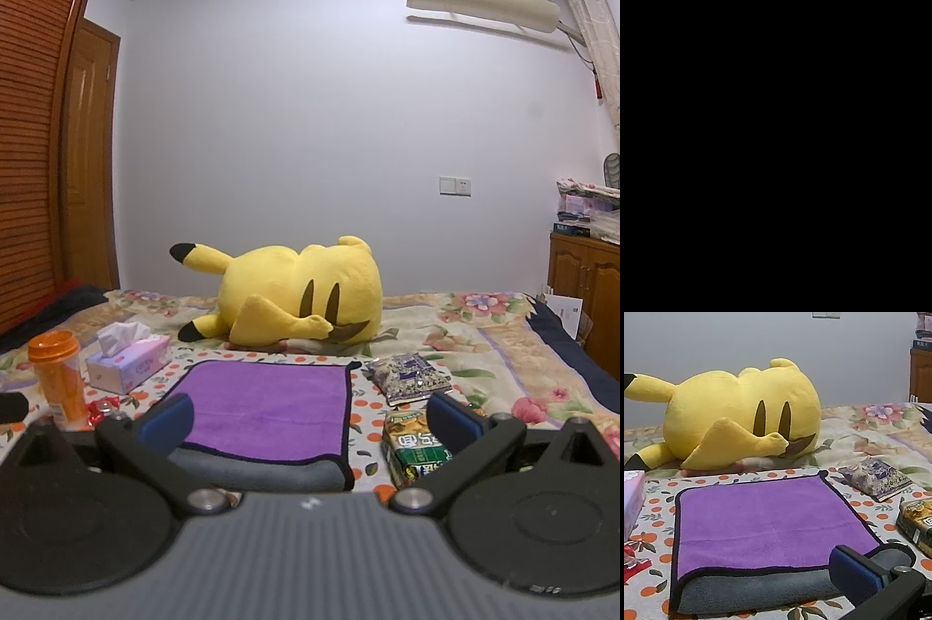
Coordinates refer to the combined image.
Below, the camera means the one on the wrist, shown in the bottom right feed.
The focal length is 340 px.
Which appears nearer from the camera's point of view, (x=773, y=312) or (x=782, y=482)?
(x=782, y=482)

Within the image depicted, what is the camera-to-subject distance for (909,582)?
92 mm

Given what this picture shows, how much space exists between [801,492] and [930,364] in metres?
1.611

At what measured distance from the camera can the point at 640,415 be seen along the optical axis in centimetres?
175.1

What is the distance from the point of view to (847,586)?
12.8 cm

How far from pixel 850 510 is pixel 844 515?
23 millimetres

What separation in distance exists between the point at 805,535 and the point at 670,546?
199 mm

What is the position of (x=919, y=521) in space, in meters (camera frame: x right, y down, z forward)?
(0.212, 0.080, 0.464)

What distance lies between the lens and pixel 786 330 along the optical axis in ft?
5.827

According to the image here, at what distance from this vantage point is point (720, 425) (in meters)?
0.671

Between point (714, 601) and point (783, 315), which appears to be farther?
point (783, 315)

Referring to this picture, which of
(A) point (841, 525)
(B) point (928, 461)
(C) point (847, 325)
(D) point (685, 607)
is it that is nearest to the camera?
(D) point (685, 607)

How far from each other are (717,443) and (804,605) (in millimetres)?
422

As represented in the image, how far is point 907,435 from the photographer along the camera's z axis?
1.038m

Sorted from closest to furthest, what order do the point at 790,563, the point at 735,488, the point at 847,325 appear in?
the point at 790,563 → the point at 735,488 → the point at 847,325

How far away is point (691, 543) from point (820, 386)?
1629mm

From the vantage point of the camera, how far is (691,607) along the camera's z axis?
328mm

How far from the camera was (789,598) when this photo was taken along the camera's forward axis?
1.181 ft

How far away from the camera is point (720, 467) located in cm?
74.6

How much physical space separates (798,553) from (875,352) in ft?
5.872

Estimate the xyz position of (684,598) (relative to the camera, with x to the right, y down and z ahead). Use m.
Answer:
(-0.096, 0.141, 0.327)

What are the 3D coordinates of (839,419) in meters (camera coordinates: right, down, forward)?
(0.213, -0.159, 1.139)
